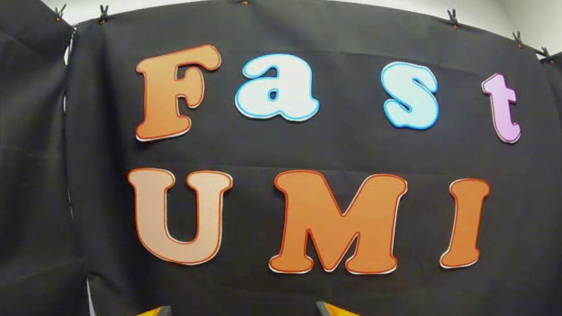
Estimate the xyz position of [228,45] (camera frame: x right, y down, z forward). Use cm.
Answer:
(-15.7, -41.9, 87.9)

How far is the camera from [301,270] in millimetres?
772

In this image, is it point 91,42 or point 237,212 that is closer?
point 237,212

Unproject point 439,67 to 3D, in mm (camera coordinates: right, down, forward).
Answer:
(552, -358, 858)

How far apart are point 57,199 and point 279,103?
0.80m

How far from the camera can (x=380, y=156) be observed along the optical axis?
81.2cm

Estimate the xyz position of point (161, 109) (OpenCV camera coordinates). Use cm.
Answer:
(-36.8, -18.0, 85.2)

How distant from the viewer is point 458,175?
0.80 meters

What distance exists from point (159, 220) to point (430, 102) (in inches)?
37.45

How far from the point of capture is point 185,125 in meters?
0.84

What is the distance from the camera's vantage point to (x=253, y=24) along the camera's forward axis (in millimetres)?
891

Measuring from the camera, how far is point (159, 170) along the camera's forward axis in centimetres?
83.4

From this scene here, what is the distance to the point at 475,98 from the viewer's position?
33.08 inches

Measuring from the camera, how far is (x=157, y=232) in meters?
0.82

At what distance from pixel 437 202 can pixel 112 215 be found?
105.1cm

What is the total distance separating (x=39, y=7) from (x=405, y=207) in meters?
1.41

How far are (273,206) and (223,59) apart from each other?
536 millimetres

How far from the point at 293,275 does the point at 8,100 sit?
1026 millimetres

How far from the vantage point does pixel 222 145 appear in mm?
832
